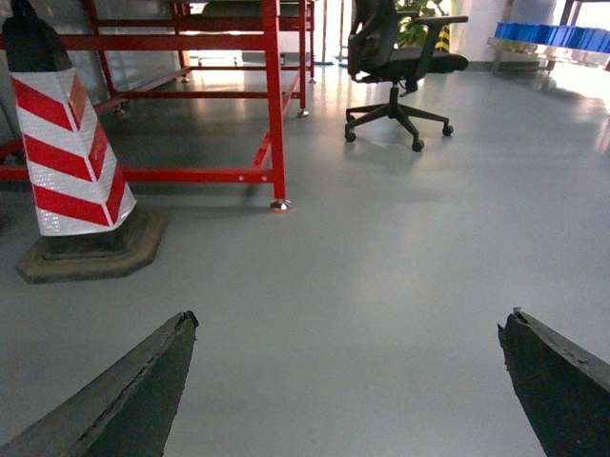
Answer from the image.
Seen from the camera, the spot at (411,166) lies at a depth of 1780 mm.
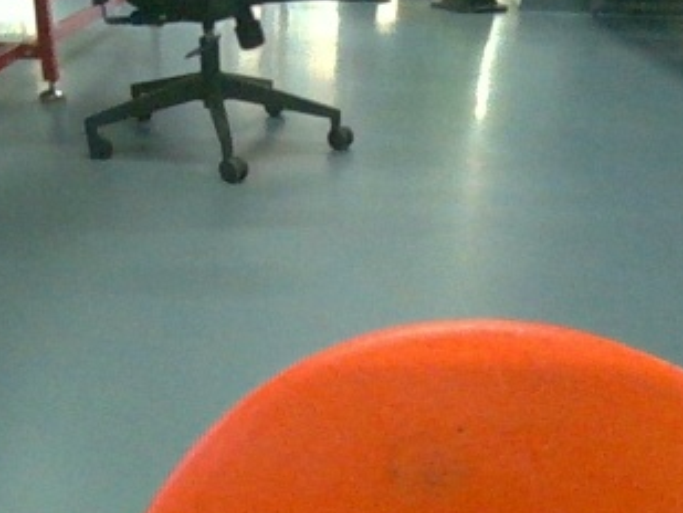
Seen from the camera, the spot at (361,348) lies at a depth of 73 mm.
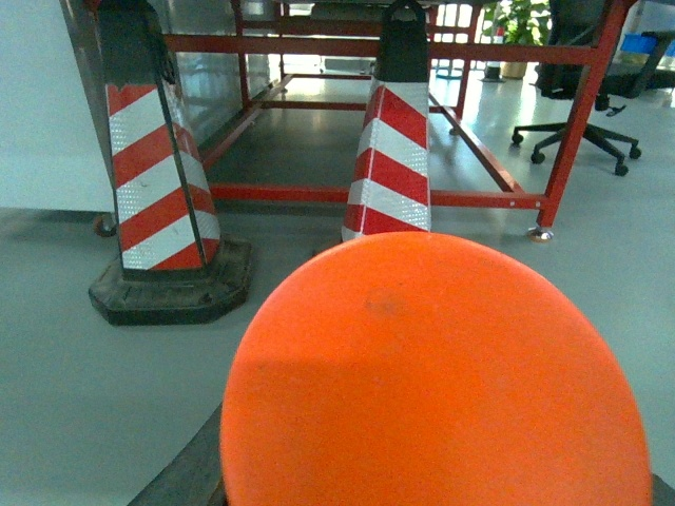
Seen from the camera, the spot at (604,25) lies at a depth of 1044 mm.
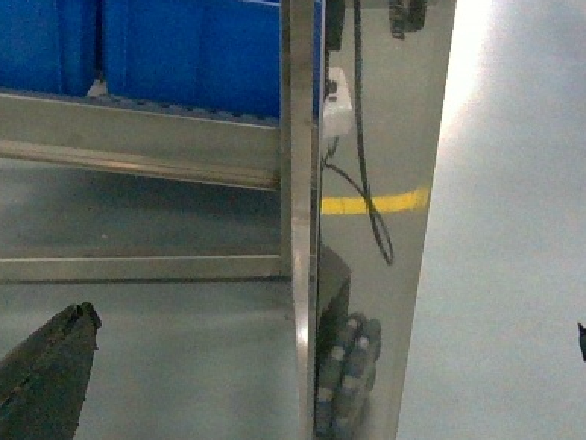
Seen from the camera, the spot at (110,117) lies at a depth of 838 mm.
